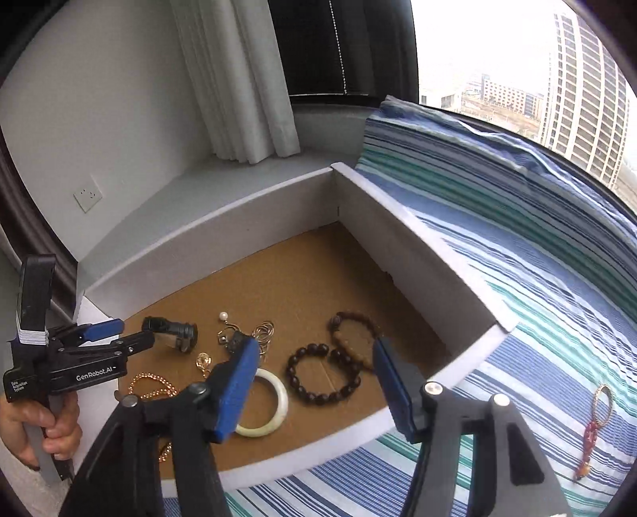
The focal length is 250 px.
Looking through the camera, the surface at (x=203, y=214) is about 0.512 m away.
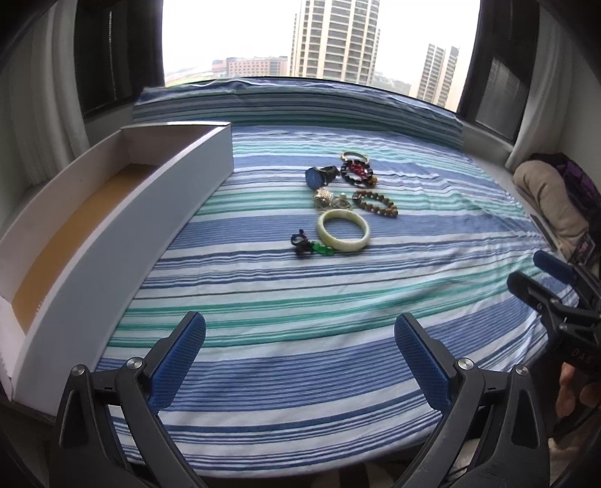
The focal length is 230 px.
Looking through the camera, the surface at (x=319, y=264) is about 0.286 m away.
